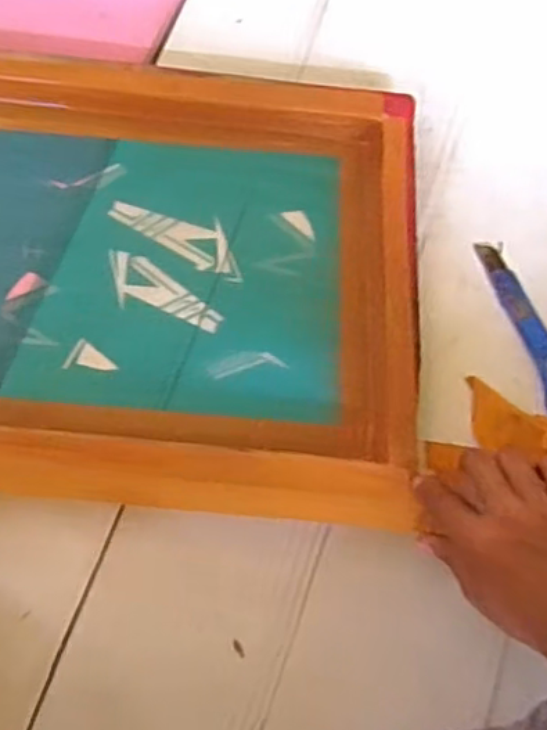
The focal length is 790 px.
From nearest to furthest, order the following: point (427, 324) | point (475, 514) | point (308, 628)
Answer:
point (475, 514) → point (308, 628) → point (427, 324)

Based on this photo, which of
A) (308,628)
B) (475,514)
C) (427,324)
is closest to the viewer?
(475,514)

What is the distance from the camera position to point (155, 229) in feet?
2.23

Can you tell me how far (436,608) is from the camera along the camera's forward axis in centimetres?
64.7

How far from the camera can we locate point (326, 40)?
2.445 feet

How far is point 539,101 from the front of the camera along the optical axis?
76.7 centimetres

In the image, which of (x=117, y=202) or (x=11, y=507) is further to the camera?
(x=117, y=202)

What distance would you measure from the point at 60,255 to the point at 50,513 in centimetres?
21.5

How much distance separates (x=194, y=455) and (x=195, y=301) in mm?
129

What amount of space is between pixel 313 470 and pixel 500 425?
0.528 feet

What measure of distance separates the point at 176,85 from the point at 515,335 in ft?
1.19

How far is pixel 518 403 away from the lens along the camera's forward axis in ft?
2.29

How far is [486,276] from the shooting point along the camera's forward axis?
0.72 meters

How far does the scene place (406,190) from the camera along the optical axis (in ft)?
2.26

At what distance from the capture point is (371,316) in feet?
2.18

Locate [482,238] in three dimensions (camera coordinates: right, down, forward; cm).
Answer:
(17.8, -11.4, 72.9)

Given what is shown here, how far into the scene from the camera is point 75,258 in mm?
661

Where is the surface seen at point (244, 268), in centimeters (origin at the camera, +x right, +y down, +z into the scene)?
(-2.8, -8.5, 68.7)

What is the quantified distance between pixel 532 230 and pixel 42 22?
48.9 cm

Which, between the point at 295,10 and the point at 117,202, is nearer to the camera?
the point at 117,202

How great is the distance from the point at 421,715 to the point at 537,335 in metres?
0.31

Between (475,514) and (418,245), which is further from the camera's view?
(418,245)

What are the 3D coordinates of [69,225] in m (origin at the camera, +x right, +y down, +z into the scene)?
(-0.178, -0.123, 0.665)
